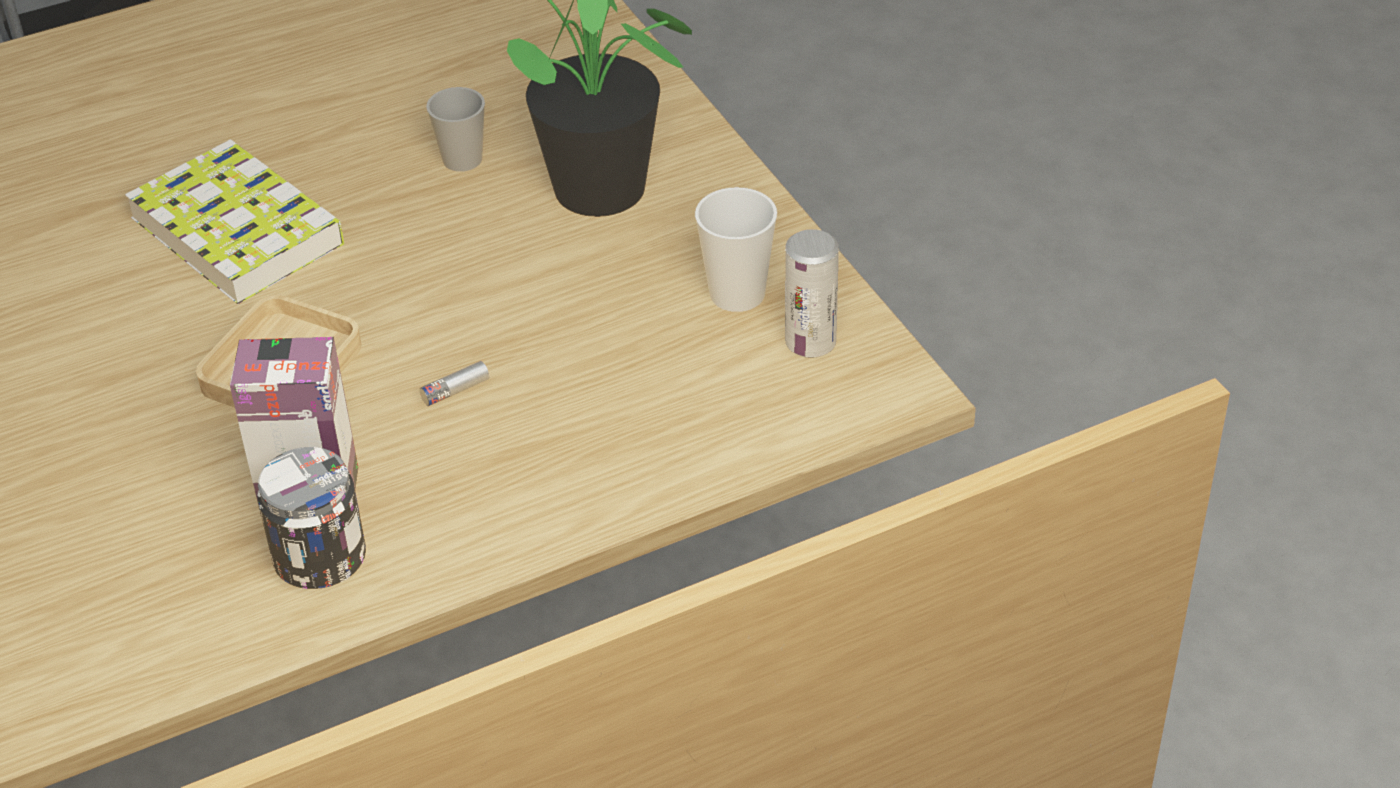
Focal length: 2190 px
how far between the box near (290,400) and the point at (91,581)
1: 0.53 m 2: 1.06 m 3: 0.13 m 4: 0.26 m
4
What's the z-distance of the battery near (454,383) from the camera?
1: 4.07 m 2: 0.66 m 3: 2.21 m 4: 1.20 m
3
Taking depth into account, what's the distance between the can near (811,293) and the book near (235,221)?
1: 1.79 m 2: 0.65 m 3: 2.95 m 4: 1.08 m
2
More than 1 m between the camera and the can near (811,293)?
1: Yes 2: No
1
2.8 m — is the box near (290,400) closer than that to the camera?
1: No 2: Yes
2
The point at (466,95) from the battery near (454,383), distance?
1: 0.42 m 2: 1.56 m 3: 0.81 m
1
